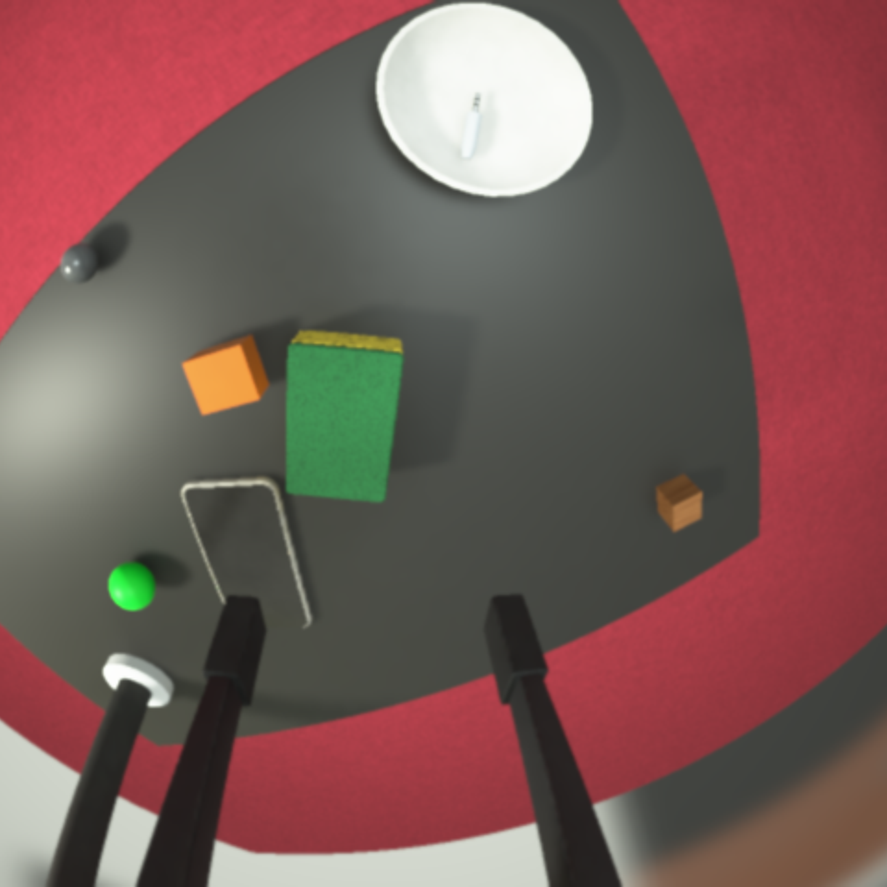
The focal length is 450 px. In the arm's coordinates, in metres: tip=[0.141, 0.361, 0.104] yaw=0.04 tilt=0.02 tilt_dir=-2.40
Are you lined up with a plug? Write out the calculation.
Plug: pixel (472, 130)
Where the gripper would land: (378, 427)
Offset right in the image: about 0.049 m
Offset up in the image: about 0.169 m
Image right, in the arm's axes = (cos(yaw), sin(yaw)) = (cos(0.04), sin(0.04)) = (0.999, 0.040)
Image up, in the arm's axes = (-sin(yaw), cos(yaw)) = (-0.040, 0.999)
Move = offset right * image right + offset up * image up = 0.049 * (0.999, 0.040) + 0.169 * (-0.040, 0.999) = (0.042, 0.171) m
Target = tip + move = (0.141, 0.361) + (0.042, 0.171) = (0.183, 0.532) m
Distance to move = sqrt(0.042^2 + 0.171^2) = 0.176 m
Lined up (within 0.02 m)? 0.176 >= 0.02, so no
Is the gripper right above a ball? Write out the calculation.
Ball: pixel (80, 263)
Where the gripper would land: (378, 427)
Offset right in the image: about -0.184 m
Offset up in the image: about 0.107 m
Image right, in the arm's axes = (cos(yaw), sin(yaw)) = (cos(0.04), sin(0.04)) = (0.999, 0.040)
Image up, in the arm's axes = (-sin(yaw), cos(yaw)) = (-0.040, 0.999)
Move = offset right * image right + offset up * image up = -0.184 * (0.999, 0.040) + 0.107 * (-0.040, 0.999) = (-0.188, 0.100) m
Target = tip + move = (0.141, 0.361) + (-0.188, 0.100) = (-0.047, 0.461) m
Distance to move = sqrt((-0.188)^2 + 0.100^2) = 0.213 m
Lined up (within 0.02 m)? 0.213 >= 0.02, so no
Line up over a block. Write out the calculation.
Block: pixel (226, 376)
Where the gripper would land: (378, 427)
Offset right in the image: about -0.090 m
Offset up in the image: about 0.029 m
Image right, in the arm's axes = (cos(yaw), sin(yaw)) = (cos(0.04), sin(0.04)) = (0.999, 0.040)
Image up, in the arm's axes = (-sin(yaw), cos(yaw)) = (-0.040, 0.999)
Move = offset right * image right + offset up * image up = -0.090 * (0.999, 0.040) + 0.029 * (-0.040, 0.999) = (-0.091, 0.025) m
Target = tip + move = (0.141, 0.361) + (-0.091, 0.025) = (0.050, 0.386) m
Distance to move = sqrt((-0.091)^2 + 0.025^2) = 0.094 m
Lined up before the move (within 0.02 m)? 0.094 >= 0.02, so no
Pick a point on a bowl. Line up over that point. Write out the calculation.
Bowl: pixel (510, 87)
Where the gripper would land: (378, 427)
Offset right in the image: about 0.074 m
Offset up in the image: about 0.202 m
Image right, in the arm's axes = (cos(yaw), sin(yaw)) = (cos(0.04), sin(0.04)) = (0.999, 0.040)
Image up, in the arm's axes = (-sin(yaw), cos(yaw)) = (-0.040, 0.999)
Move = offset right * image right + offset up * image up = 0.074 * (0.999, 0.040) + 0.202 * (-0.040, 0.999) = (0.066, 0.205) m
Target = tip + move = (0.141, 0.361) + (0.066, 0.205) = (0.207, 0.566) m
Distance to move = sqrt(0.066^2 + 0.205^2) = 0.215 m
Lined up before the move (within 0.02 m)? 0.215 >= 0.02, so no
